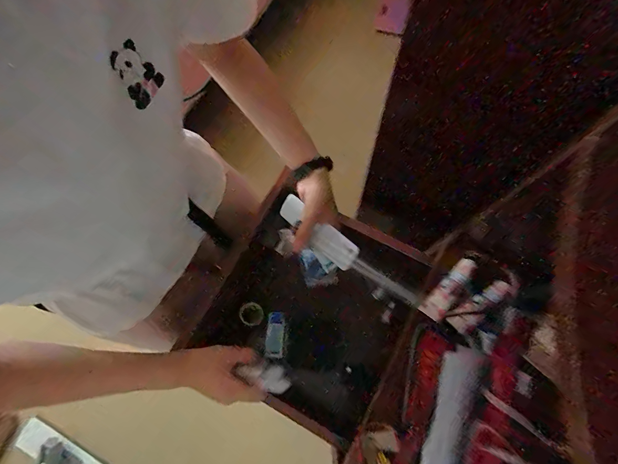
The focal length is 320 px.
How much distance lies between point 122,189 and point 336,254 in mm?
315

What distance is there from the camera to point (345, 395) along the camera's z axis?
0.449 m

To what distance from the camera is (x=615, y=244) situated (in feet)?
0.963

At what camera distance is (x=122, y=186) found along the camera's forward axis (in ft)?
1.506

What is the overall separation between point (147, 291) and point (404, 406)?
38.3 cm

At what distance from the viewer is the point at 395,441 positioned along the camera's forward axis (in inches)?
16.24

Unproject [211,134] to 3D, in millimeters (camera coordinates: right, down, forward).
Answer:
(-145, -145, 479)

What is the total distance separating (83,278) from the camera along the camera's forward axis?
1.385 ft

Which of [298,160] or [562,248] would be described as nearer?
[562,248]

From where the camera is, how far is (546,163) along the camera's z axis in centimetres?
30.9

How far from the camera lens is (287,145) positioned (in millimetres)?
471

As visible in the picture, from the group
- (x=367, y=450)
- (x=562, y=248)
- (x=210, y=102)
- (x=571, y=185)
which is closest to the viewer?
(x=571, y=185)

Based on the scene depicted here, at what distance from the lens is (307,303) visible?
48.2cm

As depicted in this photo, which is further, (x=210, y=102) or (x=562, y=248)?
(x=210, y=102)

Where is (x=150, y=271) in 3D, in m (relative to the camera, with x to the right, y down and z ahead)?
(-0.226, 0.056, 0.461)

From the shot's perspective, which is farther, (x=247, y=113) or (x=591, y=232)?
(x=247, y=113)

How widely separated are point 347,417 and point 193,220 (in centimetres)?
36.0

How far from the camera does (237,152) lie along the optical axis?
48.6 cm

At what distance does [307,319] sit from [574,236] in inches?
13.48

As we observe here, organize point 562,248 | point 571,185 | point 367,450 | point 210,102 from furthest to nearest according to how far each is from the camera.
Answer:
point 210,102 → point 367,450 → point 562,248 → point 571,185

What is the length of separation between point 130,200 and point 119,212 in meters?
0.021

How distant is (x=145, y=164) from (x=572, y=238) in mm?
539

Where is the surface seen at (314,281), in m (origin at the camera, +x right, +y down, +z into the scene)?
(0.008, 0.075, 0.485)
